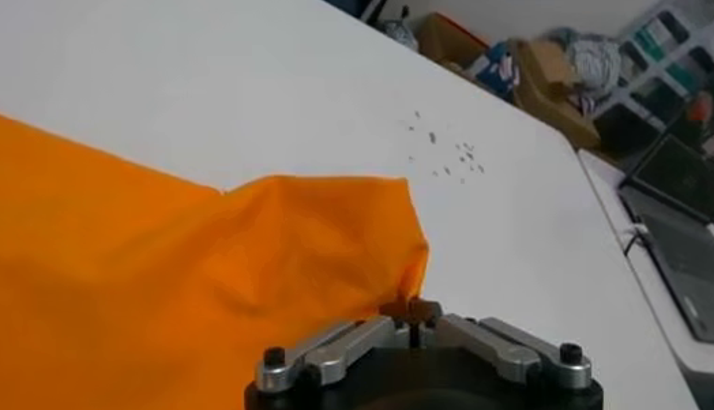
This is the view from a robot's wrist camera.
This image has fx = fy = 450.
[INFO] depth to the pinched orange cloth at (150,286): 25.1 centimetres
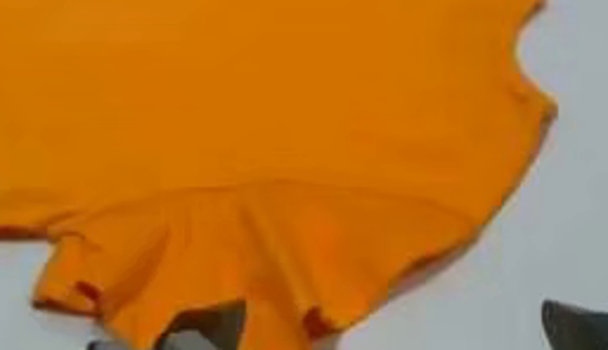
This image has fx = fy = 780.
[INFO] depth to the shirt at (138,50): 50.4 centimetres
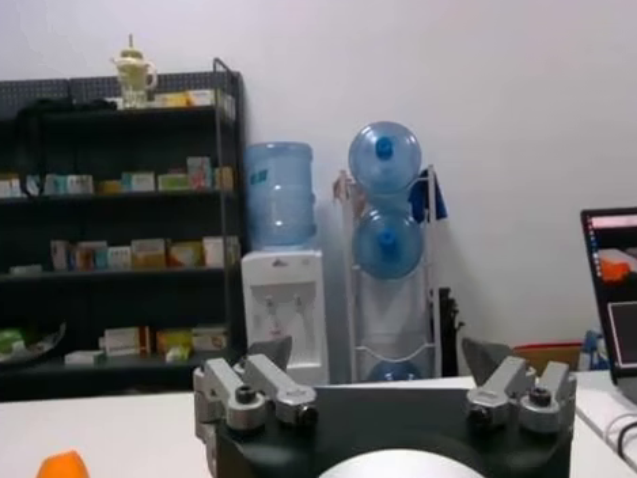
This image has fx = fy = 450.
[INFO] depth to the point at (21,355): 185.5 centimetres
